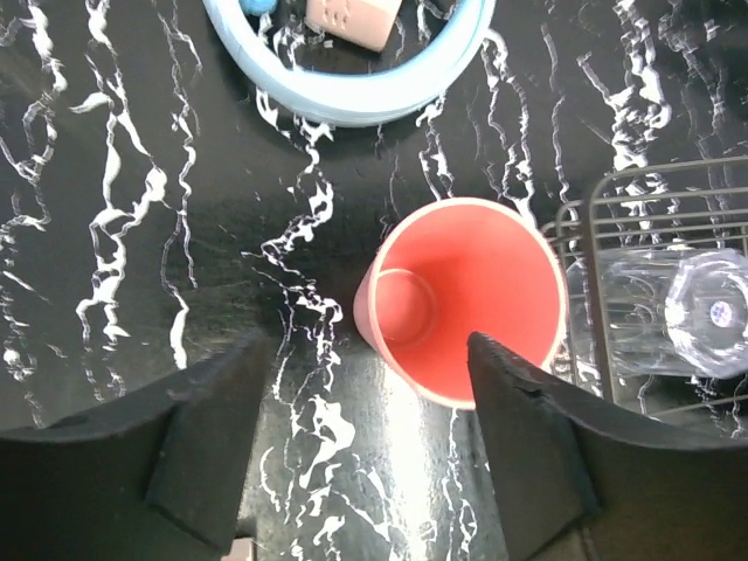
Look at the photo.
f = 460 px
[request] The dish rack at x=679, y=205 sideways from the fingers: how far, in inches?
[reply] 9.8 in to the right
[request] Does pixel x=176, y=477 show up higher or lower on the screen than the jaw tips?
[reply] lower
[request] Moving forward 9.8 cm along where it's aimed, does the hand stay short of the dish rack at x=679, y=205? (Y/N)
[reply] Y
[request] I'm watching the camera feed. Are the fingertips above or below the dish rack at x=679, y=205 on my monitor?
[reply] below
